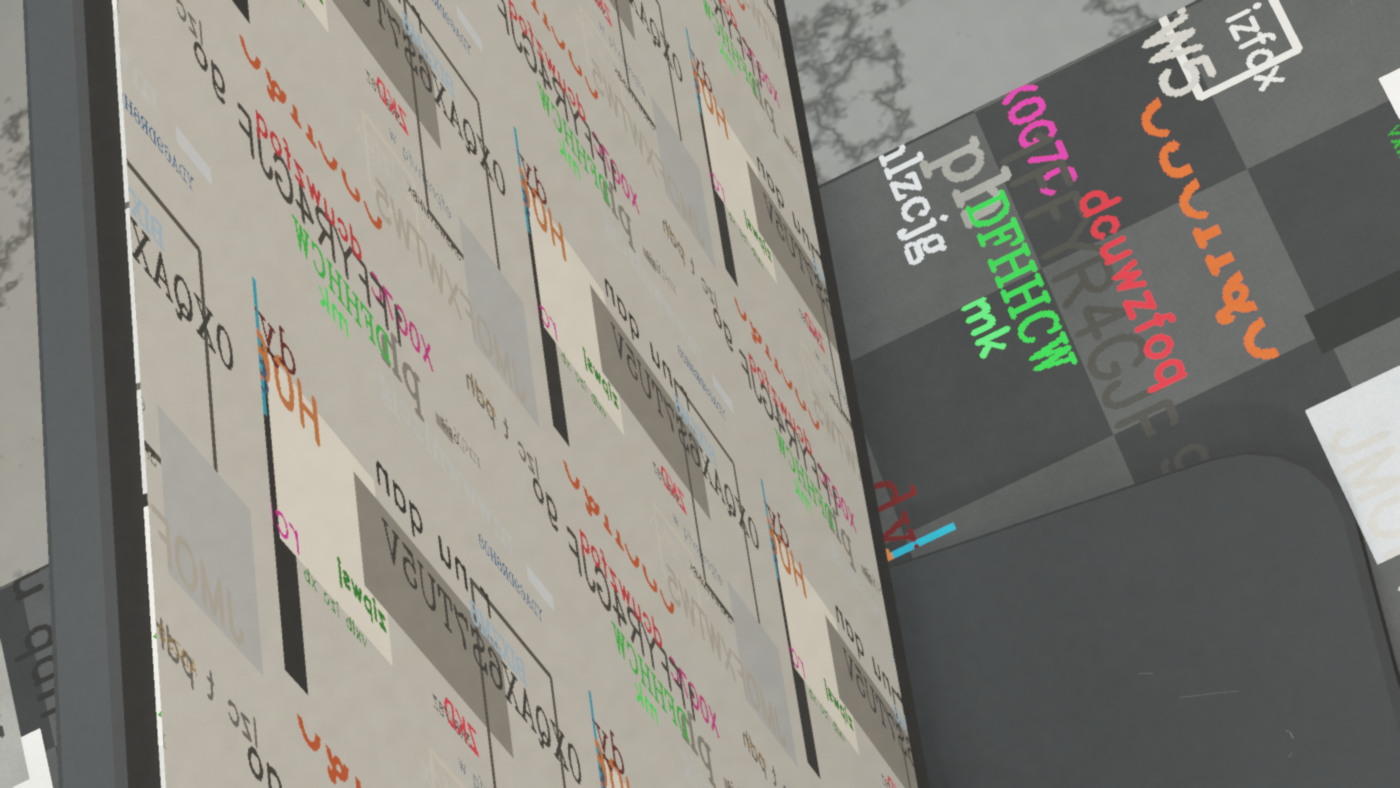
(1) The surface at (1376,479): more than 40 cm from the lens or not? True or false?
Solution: True
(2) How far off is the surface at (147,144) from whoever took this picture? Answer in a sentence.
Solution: The depth at the surface at (147,144) is 54.3 cm.
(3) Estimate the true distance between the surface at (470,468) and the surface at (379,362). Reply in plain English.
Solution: Straight-line distance, the surface at (470,468) to the surface at (379,362): 3.0 cm.
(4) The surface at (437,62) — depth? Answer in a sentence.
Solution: The camera is separated from the surface at (437,62) by 68.0 cm.
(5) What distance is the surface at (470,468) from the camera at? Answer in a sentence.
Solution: The distance between the lens and the surface at (470,468) is 62.6 cm.
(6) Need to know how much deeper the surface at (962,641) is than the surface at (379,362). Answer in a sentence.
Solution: The extra depth of the surface at (962,641) over the surface at (379,362) is 33.5 cm.
